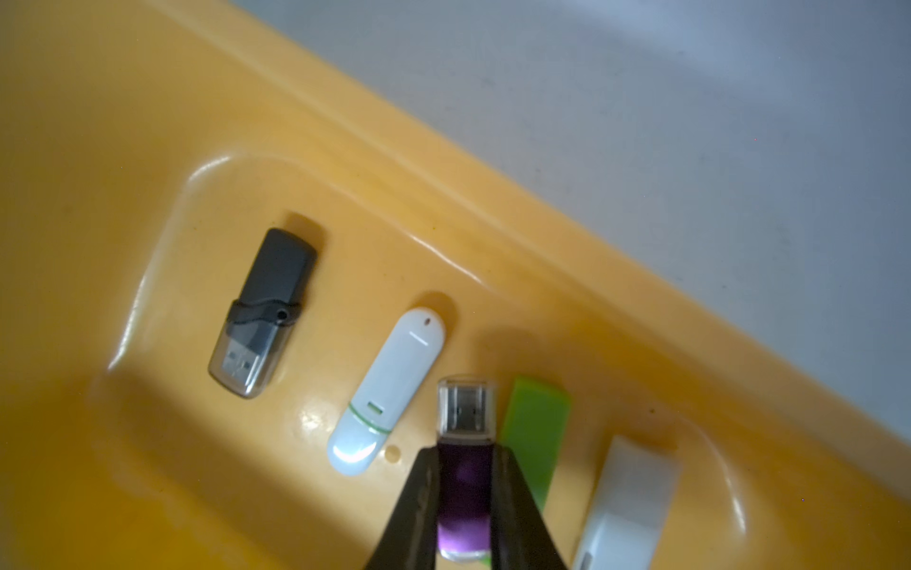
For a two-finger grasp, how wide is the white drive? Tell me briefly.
The white drive is approximately 1.6 centimetres in width.

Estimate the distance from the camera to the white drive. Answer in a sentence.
Along the camera's viewing axis, the white drive is 10.3 centimetres out.

